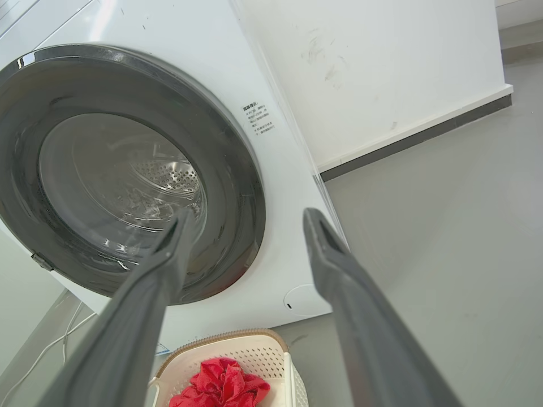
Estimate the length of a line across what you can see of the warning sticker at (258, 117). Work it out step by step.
True size: about 4.5 cm
Opposite edges: (252, 103), (265, 132)
Apparent size = sqrt((265 - 252)^2 + (132 - 103)^2) = 32 px
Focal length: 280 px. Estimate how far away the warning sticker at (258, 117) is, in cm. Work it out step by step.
Distance from the camera = focal length * true size / apparent size = 280 * 4.5 / 32 = 39.4 cm
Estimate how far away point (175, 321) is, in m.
0.685
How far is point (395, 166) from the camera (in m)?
0.976
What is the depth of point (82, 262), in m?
0.565
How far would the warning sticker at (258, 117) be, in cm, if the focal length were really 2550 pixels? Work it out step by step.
Distance from the camera = focal length * true size / apparent size = 2550 * 4.5 / 32 = 358.6 cm
